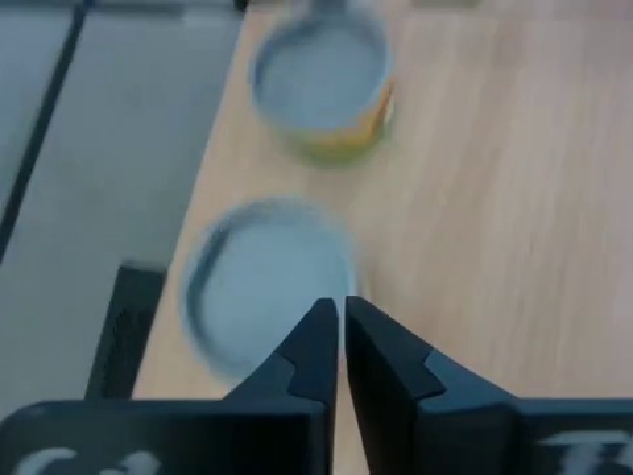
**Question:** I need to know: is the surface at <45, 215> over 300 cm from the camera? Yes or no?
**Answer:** No

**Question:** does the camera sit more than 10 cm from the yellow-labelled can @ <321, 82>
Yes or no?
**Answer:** Yes

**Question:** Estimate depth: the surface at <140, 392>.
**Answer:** 21 cm

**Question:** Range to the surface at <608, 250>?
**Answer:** 17 cm

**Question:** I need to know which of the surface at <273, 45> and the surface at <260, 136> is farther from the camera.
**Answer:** The surface at <260, 136>

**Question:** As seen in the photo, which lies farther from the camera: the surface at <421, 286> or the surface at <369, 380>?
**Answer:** The surface at <421, 286>

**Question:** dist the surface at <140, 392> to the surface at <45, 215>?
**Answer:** 140 cm

